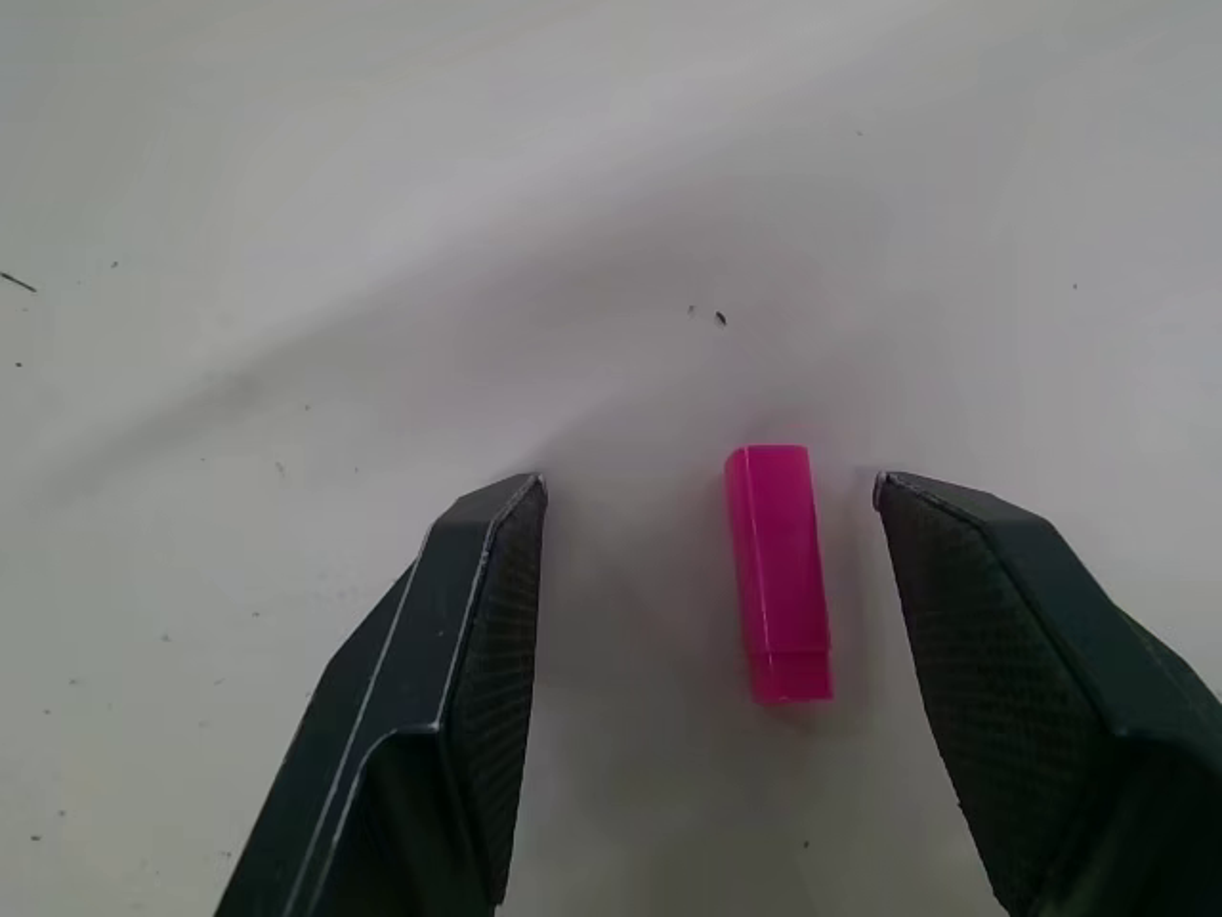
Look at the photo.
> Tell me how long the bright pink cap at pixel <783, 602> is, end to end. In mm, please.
about 34 millimetres
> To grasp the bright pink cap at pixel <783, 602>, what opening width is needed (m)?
about 0.011 metres
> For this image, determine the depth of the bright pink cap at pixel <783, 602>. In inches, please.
about 3.8 inches
